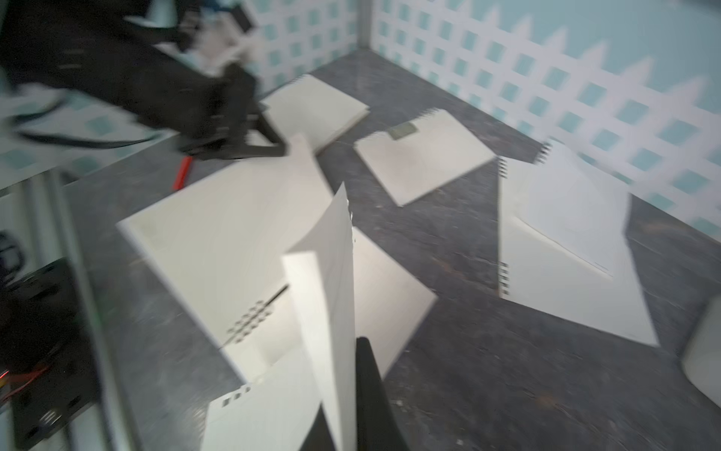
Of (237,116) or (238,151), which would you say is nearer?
(237,116)

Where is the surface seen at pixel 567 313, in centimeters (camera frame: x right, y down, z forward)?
(27.3, 11.2, 32.2)

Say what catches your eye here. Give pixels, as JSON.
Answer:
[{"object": "lined page", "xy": [331, 297]}]

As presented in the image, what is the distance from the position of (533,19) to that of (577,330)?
470 millimetres

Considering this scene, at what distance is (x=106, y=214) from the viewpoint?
1.308 ft

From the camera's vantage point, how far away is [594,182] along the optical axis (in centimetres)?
45.0

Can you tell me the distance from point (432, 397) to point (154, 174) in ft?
1.76

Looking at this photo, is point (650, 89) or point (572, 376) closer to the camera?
point (572, 376)

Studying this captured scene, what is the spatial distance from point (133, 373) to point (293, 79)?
621 mm

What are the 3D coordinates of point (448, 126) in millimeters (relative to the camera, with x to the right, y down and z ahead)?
(198, -182, 532)

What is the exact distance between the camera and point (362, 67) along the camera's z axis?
2.206 feet

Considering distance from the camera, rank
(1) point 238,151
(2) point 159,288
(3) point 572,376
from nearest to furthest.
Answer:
(1) point 238,151 < (3) point 572,376 < (2) point 159,288

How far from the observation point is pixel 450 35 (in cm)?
55.1

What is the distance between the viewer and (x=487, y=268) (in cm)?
35.6

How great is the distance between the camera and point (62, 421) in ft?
0.83

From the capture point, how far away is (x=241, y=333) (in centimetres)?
30.1

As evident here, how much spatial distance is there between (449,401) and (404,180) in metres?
0.30

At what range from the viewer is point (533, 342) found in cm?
30.4
